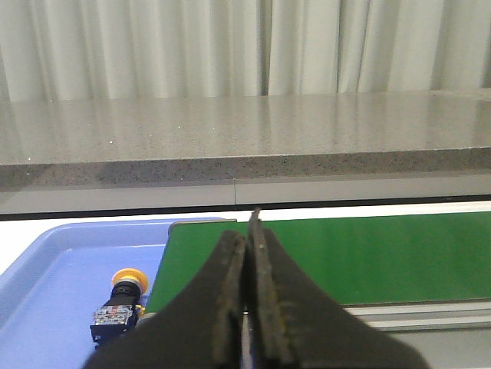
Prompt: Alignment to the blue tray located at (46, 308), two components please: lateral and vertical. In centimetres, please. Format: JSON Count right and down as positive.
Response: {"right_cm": -20.8, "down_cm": 20.8}

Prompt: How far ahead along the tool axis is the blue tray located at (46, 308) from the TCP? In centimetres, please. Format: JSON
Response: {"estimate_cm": 23.3}

